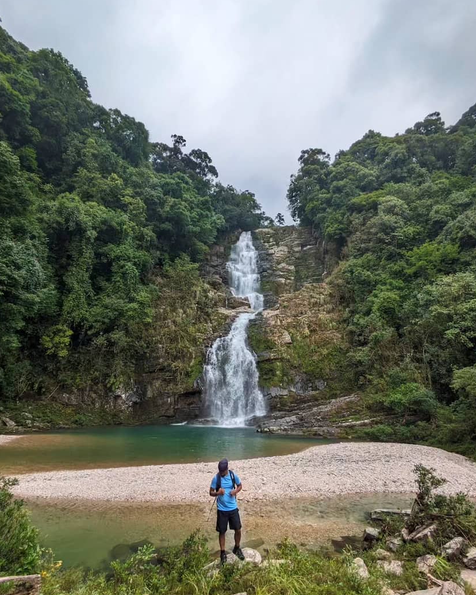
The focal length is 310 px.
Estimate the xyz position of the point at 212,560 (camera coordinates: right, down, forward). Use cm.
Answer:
(-39, 406, 497)

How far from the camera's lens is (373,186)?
34.6m

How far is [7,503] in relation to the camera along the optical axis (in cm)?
440

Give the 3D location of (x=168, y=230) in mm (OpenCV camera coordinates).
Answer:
(-6857, -6635, 30100)

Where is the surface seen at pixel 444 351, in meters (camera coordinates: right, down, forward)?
(10.57, 2.73, 16.13)

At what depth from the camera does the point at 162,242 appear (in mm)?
30608

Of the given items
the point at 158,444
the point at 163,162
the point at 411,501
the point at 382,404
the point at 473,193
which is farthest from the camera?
the point at 163,162

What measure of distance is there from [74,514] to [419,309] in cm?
1875

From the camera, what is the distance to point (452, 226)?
70.6 feet

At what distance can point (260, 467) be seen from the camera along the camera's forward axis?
10185mm

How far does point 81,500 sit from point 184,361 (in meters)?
15.0

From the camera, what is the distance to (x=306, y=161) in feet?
150

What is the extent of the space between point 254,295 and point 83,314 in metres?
17.6

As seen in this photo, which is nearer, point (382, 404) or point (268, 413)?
point (382, 404)

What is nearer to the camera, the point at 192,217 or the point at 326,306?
the point at 326,306

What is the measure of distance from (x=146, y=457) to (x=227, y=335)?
1399cm

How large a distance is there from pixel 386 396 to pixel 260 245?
29.1 metres

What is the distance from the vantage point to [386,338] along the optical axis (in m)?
18.9

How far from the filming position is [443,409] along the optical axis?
13729 millimetres

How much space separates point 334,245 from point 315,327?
42.4 feet

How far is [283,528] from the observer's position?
6.38 m

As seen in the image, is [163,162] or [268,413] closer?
[268,413]

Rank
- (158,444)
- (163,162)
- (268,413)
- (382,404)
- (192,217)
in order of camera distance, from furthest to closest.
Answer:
(163,162), (192,217), (268,413), (382,404), (158,444)
